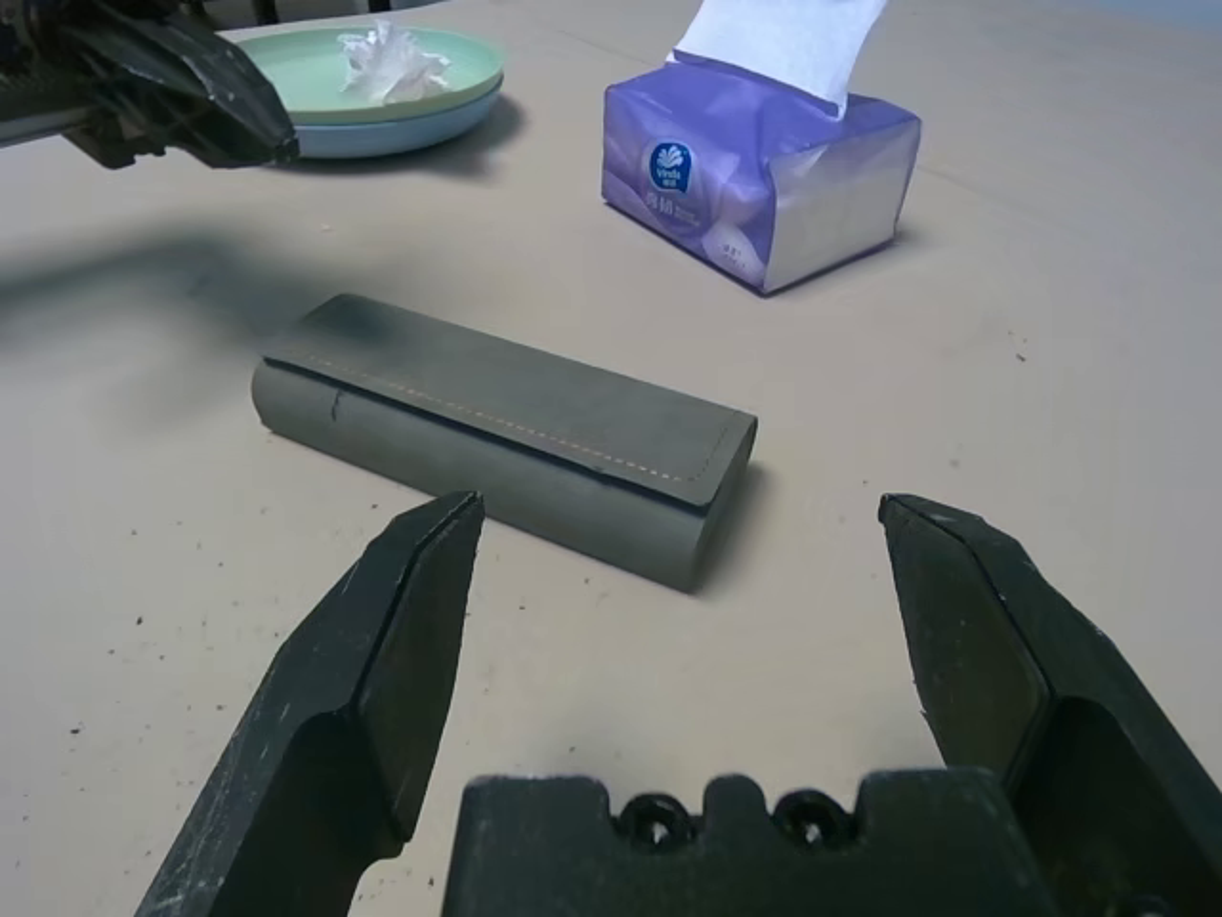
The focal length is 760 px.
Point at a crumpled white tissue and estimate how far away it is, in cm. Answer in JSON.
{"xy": [392, 58], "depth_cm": 39.0}
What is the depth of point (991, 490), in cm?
24.4
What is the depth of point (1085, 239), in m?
0.395
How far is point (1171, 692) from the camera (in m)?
0.191
